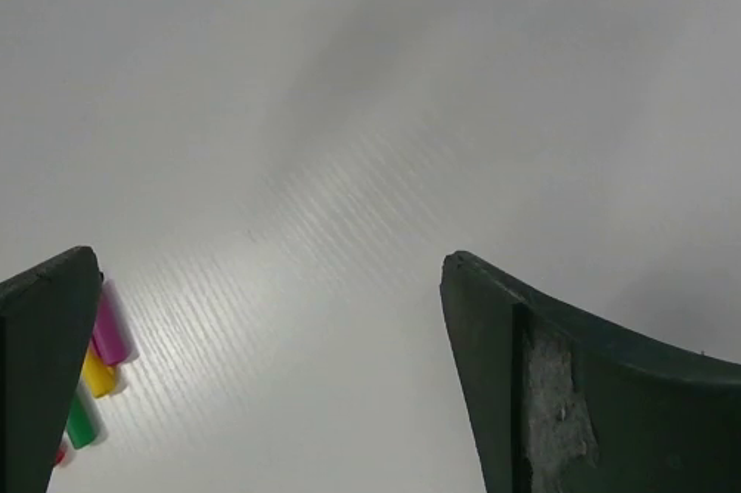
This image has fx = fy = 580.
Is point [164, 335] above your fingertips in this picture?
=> No.
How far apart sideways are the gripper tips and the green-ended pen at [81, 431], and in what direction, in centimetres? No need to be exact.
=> It's 10cm to the left.
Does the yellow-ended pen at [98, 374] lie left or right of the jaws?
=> I'm going with left.
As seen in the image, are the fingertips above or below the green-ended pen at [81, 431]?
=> In the image, the fingertips are above the green-ended pen at [81, 431].
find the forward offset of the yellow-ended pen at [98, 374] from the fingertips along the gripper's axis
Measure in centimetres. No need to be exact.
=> 3cm more.
